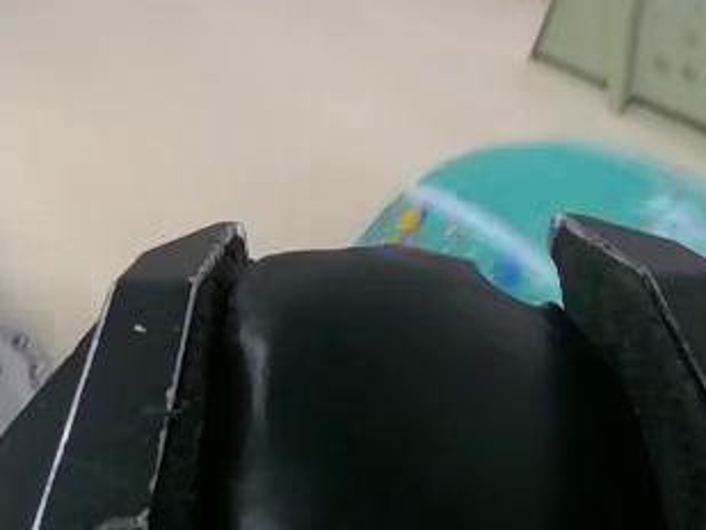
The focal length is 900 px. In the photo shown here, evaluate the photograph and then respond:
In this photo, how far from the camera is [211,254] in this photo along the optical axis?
3.32 inches

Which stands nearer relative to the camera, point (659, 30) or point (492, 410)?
point (492, 410)

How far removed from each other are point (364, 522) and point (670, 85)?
0.576m

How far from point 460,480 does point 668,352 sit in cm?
1.9

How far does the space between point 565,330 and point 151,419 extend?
0.041 m

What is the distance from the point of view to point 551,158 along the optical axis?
0.302 m

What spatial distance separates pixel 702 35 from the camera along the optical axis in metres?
0.557

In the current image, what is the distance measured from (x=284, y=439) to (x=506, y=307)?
0.085 ft

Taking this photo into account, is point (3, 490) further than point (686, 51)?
No

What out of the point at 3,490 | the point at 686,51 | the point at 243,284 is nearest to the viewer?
the point at 3,490

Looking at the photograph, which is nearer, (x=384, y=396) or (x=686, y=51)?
(x=384, y=396)

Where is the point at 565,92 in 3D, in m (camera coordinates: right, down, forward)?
(0.149, -0.123, 0.626)

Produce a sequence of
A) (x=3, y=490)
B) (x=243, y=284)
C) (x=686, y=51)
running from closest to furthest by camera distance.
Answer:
1. (x=3, y=490)
2. (x=243, y=284)
3. (x=686, y=51)

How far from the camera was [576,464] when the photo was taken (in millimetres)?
73

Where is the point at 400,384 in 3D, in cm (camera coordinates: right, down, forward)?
(0.4, 1.0, 7.3)

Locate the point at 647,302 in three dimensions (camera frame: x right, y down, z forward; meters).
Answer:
(0.024, 0.003, 0.073)

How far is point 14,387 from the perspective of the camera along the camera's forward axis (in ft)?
1.019

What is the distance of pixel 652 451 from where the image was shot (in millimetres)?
74

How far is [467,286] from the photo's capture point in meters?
0.084

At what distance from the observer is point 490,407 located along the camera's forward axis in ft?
0.242

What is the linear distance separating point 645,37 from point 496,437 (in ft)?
1.854

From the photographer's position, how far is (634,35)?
0.584 metres
